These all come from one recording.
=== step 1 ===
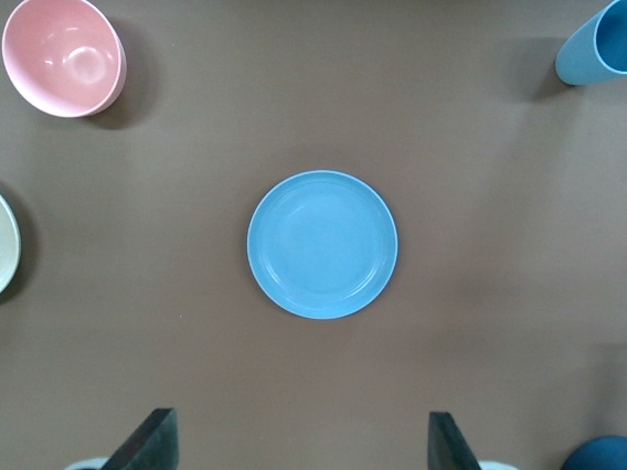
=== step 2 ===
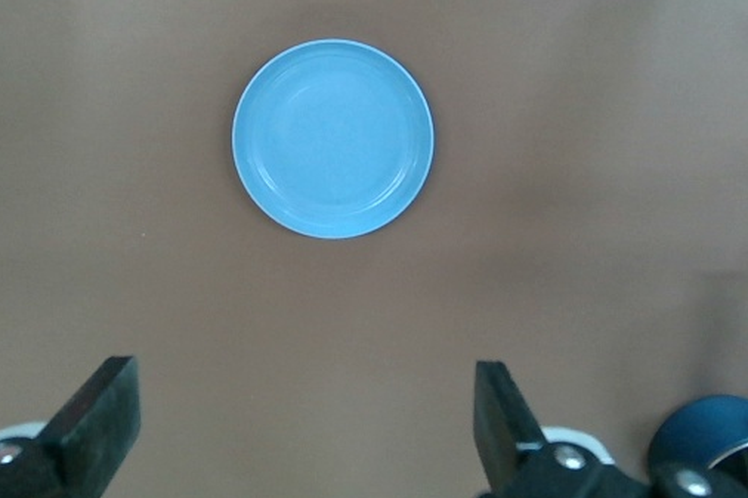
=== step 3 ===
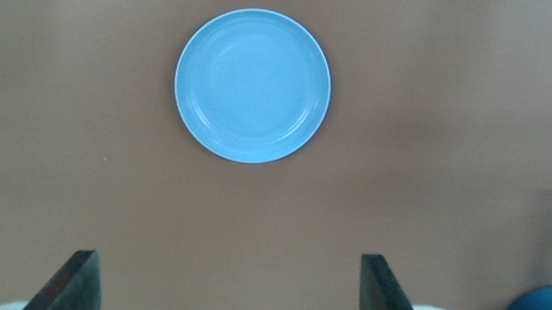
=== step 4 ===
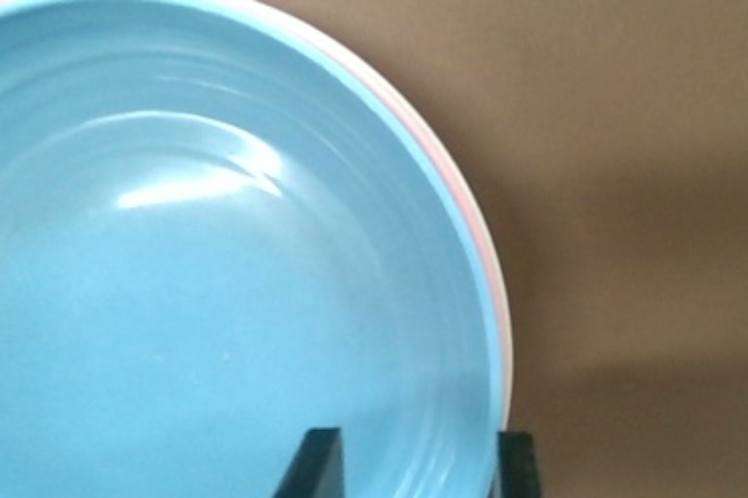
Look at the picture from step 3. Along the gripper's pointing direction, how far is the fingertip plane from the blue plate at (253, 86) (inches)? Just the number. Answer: 16.9
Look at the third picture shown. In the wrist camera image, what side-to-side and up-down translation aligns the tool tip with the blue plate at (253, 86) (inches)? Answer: 0.0 right, 1.2 up
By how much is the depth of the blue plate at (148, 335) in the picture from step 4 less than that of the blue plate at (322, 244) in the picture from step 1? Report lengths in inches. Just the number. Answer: 13.8
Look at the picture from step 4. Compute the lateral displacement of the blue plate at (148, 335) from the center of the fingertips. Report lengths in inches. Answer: 3.4 left
